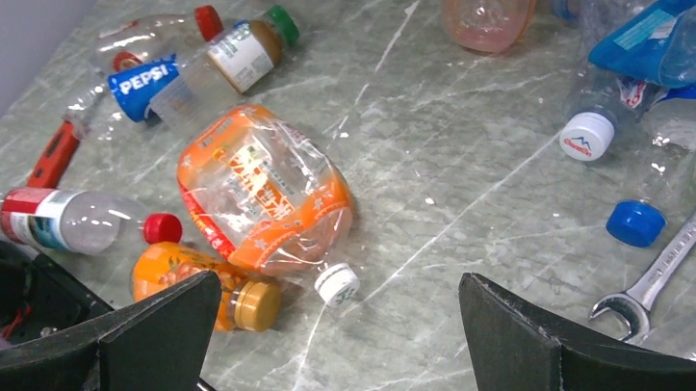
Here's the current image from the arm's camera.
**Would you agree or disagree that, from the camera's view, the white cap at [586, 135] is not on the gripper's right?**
Disagree

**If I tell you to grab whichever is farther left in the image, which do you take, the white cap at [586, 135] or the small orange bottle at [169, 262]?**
The small orange bottle

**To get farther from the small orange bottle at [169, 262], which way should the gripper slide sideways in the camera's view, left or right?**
Right

